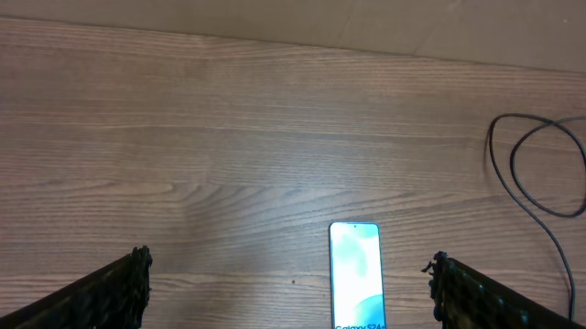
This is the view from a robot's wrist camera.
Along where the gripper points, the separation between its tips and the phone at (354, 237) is 10.9 inches.
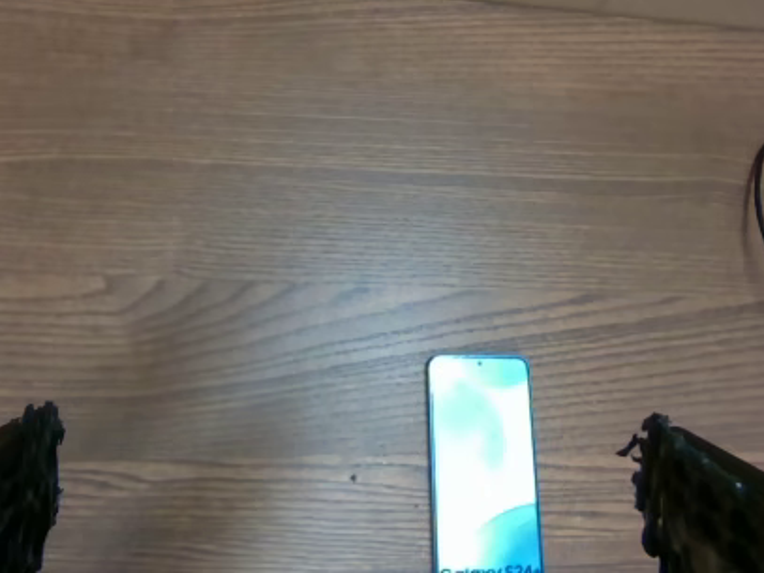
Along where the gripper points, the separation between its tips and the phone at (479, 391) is 10.7 inches.
